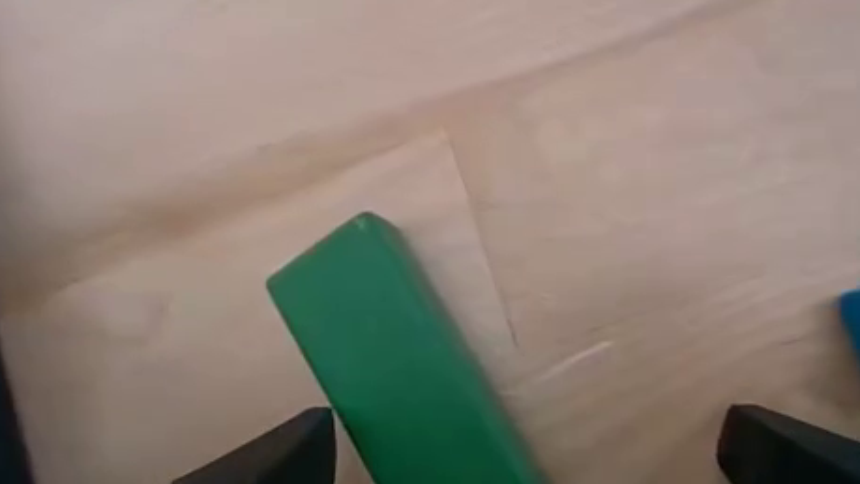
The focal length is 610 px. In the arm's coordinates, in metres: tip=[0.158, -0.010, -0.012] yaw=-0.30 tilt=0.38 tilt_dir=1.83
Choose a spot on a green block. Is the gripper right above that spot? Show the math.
Green block: at (431, 428)
Going straight down, the gripper lands at: (527, 439)
Error right in the picture ≈ -0.016 m
Error up in the picture ≈ 0.002 m
Picture right, in the arm's axes = (cos(yaw), sin(yaw)) = (cos(-0.30), sin(-0.30)) = (0.955, -0.296)
Picture up, in the arm's axes = (-sin(yaw), cos(yaw)) = (0.296, 0.955)
Move = error right × picture right + error up × picture up = -0.016 × (0.955, -0.296) + 0.002 × (0.296, 0.955) = (-0.015, 0.007) m
Goal = tip + move = (0.158, -0.010) + (-0.015, 0.007) = (0.143, -0.003) m
Distance to move = √((-0.015)² + 0.007²) = 0.017 m
Lined up (within 0.02 m)? 0.017 < 0.02, so yes
